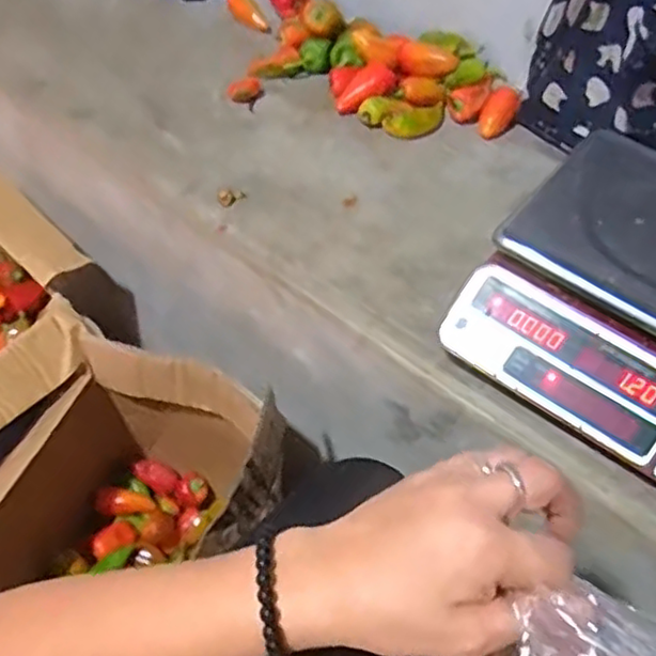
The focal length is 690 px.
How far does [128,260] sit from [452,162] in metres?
0.470

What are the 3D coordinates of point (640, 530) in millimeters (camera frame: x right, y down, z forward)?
(258, 167, 574)

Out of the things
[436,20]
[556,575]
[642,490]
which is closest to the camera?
[556,575]

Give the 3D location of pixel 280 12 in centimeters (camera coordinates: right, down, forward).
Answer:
(-6.9, -45.5, 100.1)

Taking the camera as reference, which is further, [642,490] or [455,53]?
[455,53]

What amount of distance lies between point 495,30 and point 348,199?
0.309 meters

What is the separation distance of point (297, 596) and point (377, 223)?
1.748 ft

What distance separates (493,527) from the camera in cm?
29.2

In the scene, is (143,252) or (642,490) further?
(143,252)

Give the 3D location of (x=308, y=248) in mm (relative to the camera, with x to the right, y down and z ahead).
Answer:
(-21, -86, 747)

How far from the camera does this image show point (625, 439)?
0.578 m

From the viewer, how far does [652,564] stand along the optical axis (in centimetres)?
56.8

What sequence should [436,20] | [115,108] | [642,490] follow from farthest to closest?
[436,20], [115,108], [642,490]

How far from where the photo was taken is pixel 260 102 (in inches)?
35.57

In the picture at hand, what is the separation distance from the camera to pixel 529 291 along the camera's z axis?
0.616m

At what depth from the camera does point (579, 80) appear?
0.800 metres

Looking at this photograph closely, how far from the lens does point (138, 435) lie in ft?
2.965

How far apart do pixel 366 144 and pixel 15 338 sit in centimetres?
48.2

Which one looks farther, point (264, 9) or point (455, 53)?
point (264, 9)

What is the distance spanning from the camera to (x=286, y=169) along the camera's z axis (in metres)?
0.819

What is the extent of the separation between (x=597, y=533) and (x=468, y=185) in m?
0.411

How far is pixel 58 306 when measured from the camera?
2.791 feet

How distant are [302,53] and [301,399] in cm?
45.8
